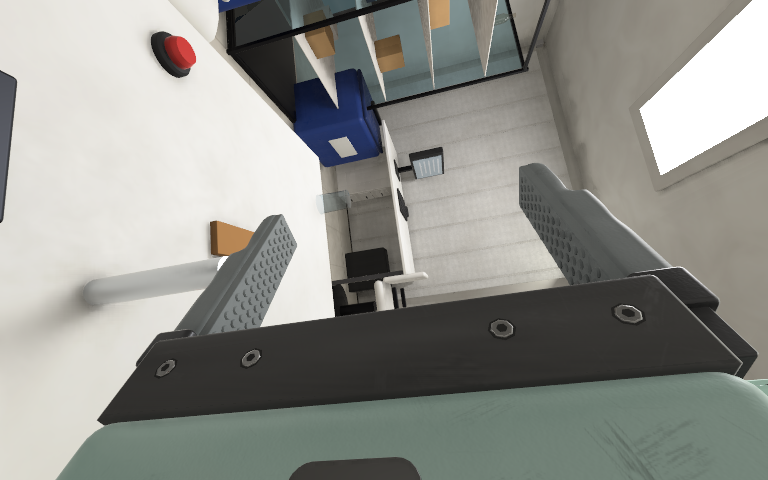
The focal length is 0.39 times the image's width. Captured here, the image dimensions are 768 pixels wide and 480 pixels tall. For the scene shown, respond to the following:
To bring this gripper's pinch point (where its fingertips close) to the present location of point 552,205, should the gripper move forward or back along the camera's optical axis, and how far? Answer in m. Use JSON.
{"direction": "back", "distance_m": 0.045}

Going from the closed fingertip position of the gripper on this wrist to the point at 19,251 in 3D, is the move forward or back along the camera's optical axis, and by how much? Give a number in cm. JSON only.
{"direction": "forward", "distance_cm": 10.0}

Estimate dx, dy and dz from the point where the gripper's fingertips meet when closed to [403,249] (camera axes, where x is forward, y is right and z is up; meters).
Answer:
(2.651, 0.166, -0.099)

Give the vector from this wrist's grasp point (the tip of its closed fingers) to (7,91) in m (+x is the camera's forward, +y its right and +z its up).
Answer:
(0.049, -0.245, 0.079)

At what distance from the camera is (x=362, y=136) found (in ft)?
9.267

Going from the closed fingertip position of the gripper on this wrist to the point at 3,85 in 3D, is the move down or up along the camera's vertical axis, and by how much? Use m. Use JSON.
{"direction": "up", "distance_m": 0.083}

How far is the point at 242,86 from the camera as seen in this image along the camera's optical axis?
621 millimetres

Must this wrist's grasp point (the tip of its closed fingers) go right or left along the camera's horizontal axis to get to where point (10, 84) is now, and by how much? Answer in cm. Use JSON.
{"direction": "left", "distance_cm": 24.6}

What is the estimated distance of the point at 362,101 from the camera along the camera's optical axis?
2.630 metres

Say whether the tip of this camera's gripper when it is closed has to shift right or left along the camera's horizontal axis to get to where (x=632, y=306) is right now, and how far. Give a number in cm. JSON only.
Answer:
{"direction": "right", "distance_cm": 3.6}

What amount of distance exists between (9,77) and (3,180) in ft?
0.229

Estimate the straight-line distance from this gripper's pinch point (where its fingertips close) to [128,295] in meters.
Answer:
0.278

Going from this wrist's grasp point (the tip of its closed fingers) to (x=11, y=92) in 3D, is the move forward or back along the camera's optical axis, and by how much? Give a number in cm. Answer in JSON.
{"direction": "forward", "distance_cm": 5.1}

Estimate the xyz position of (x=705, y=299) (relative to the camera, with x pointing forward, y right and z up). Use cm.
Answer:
(6.5, 6.6, -1.2)

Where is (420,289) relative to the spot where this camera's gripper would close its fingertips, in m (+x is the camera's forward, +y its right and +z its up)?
(3.333, 0.395, -0.559)

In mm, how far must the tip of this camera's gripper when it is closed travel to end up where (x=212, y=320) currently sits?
89

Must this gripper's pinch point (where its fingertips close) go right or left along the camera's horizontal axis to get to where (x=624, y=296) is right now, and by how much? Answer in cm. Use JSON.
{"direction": "right", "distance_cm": 3.7}

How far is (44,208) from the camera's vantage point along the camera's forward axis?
0.272m

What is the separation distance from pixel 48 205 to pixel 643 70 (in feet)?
10.470
